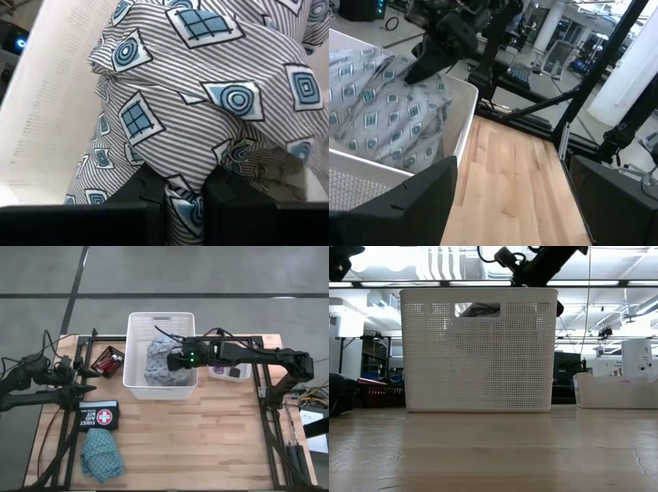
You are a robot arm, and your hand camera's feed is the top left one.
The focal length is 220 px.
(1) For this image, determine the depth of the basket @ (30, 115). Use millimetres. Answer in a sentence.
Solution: Along the camera's viewing axis, the basket @ (30, 115) is 230 millimetres out.
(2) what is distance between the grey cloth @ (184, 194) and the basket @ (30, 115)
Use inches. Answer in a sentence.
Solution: Measured point to point, the grey cloth @ (184, 194) and the basket @ (30, 115) are 8.5 inches apart.
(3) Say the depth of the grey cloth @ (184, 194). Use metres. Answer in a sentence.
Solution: From the viewpoint of this photo, the grey cloth @ (184, 194) is 0.077 metres away.
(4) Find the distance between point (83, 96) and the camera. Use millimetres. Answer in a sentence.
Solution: Point (83, 96) lies at roughly 262 millimetres from the camera.
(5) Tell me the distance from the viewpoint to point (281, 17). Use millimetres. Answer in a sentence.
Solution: From the lens, point (281, 17) is about 93 millimetres away.
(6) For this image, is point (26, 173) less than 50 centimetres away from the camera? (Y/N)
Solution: Y.
